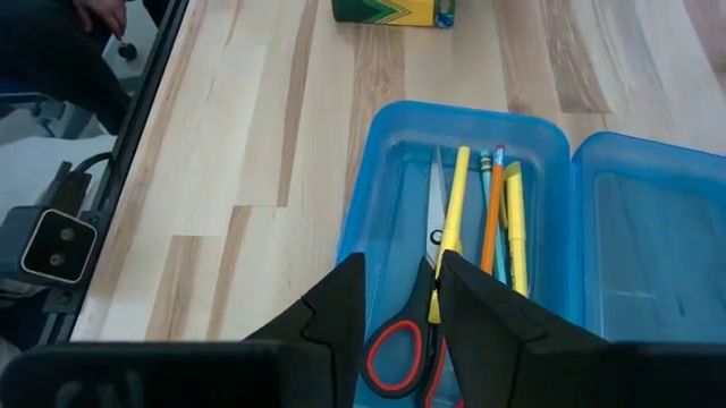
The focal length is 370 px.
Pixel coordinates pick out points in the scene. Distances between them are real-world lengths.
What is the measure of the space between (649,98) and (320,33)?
299 mm

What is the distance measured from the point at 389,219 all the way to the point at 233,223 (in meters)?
0.120

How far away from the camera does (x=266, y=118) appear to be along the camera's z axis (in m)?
0.323

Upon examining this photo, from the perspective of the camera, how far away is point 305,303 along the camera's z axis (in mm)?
72

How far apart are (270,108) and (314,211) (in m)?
0.110

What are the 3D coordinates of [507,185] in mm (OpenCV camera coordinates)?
(103, -15, 270)

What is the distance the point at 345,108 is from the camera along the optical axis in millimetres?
322

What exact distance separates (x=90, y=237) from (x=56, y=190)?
0.039 metres

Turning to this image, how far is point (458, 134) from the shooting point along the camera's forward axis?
28.5 cm

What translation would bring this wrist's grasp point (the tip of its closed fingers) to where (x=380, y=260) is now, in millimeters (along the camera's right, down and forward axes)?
(-1, 20, 155)

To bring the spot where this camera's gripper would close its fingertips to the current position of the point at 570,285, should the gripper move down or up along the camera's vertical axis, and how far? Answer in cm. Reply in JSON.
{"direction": "down", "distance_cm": 2.8}

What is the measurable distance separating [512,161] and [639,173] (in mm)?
91

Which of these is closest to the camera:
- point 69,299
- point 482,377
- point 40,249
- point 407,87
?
point 482,377

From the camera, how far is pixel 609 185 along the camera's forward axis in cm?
27.0

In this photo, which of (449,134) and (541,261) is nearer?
(541,261)

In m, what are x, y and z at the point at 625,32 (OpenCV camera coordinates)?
(0.240, -0.161, 0.339)

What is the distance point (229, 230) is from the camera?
11.07 inches

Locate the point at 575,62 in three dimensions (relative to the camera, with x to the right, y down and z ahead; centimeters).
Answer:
(18.7, -12.8, 32.8)

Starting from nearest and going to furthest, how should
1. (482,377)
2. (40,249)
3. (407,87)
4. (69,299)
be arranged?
1. (482,377)
2. (40,249)
3. (69,299)
4. (407,87)

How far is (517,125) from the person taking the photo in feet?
0.875

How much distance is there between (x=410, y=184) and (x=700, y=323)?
20.8 cm

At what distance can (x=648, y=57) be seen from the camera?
32.6 cm

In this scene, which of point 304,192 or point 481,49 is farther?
point 481,49

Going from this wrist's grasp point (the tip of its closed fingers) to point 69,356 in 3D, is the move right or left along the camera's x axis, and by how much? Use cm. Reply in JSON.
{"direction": "left", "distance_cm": 3.9}

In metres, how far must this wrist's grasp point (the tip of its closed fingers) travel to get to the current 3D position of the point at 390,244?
0.159

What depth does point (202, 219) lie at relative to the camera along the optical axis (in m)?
0.287
